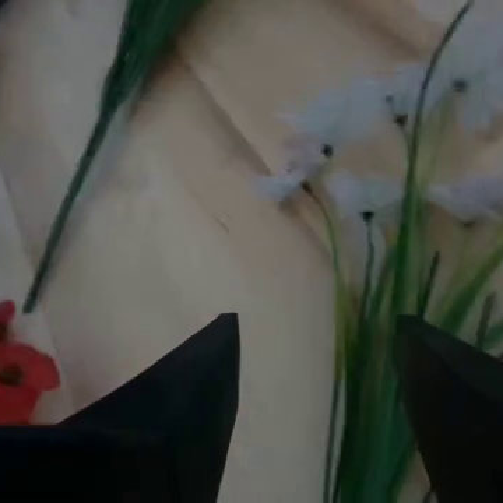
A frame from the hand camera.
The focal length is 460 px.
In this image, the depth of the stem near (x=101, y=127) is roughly 0.25 meters.
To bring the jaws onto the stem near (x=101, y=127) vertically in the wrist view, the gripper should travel 0.03 meters up.
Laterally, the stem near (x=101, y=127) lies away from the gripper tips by 0.11 meters left.
